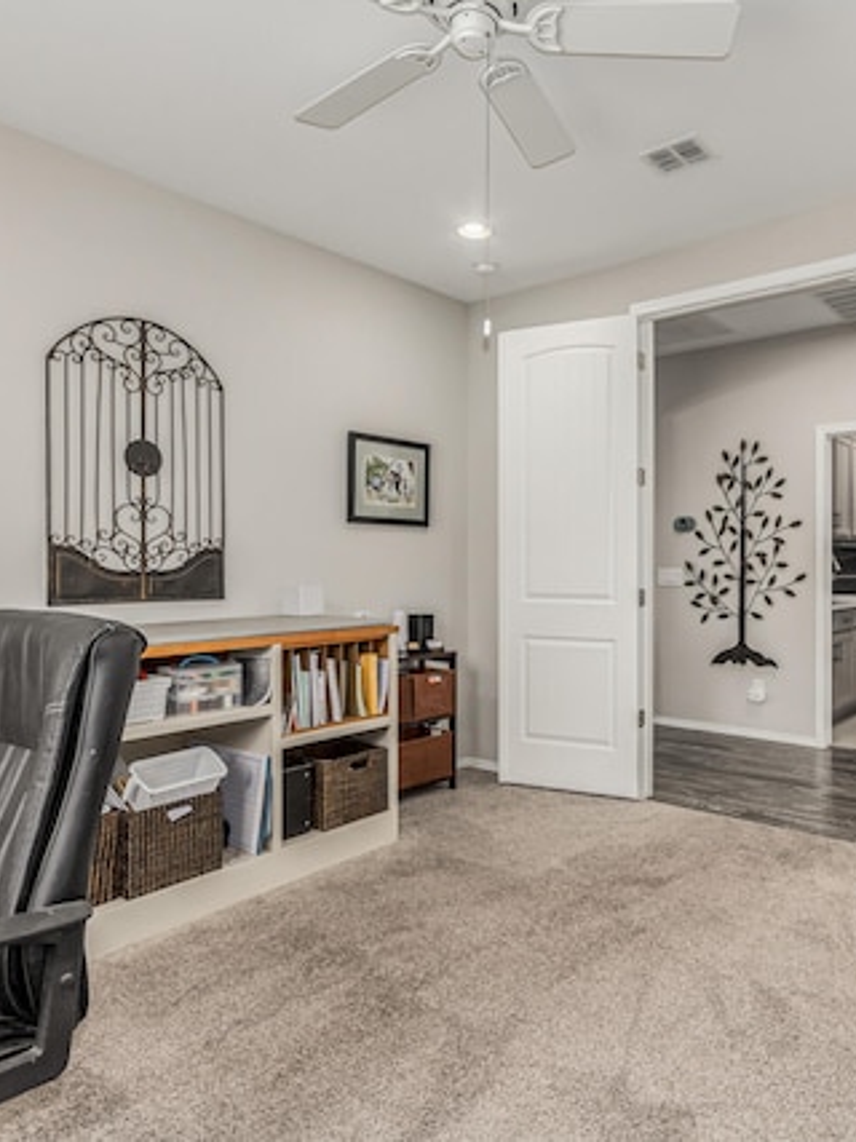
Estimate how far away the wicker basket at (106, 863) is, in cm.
254.3
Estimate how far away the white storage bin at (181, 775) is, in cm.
274.8
